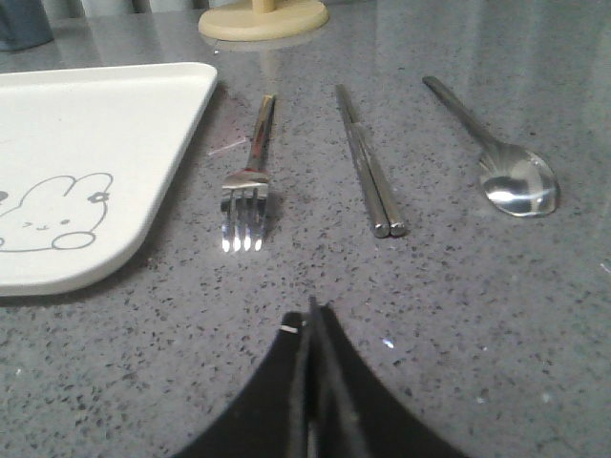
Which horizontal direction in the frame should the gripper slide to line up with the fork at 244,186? left
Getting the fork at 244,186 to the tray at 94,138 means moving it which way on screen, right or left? left
